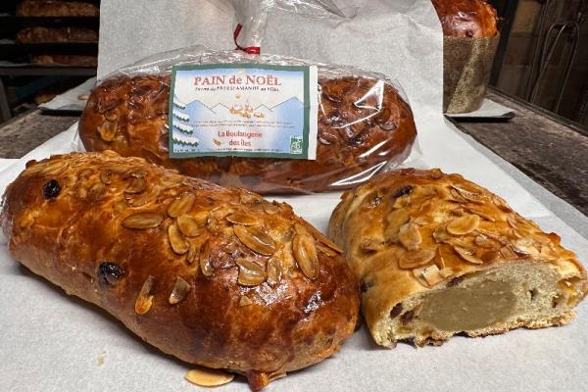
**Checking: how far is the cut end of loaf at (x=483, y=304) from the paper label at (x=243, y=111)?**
approx. 200 millimeters

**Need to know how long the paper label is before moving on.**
approx. 95 millimeters

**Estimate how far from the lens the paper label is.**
approx. 491 millimeters

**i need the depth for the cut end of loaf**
approx. 389 millimeters

